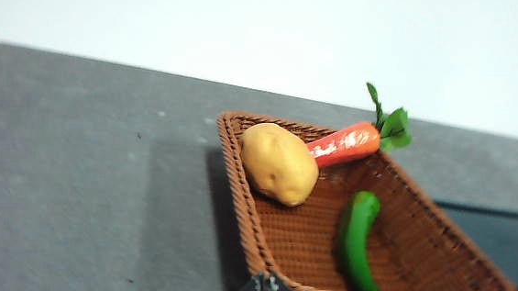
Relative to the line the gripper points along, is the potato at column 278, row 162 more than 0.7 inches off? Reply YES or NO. YES
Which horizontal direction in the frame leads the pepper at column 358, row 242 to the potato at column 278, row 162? left
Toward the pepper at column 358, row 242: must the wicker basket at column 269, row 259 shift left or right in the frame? right
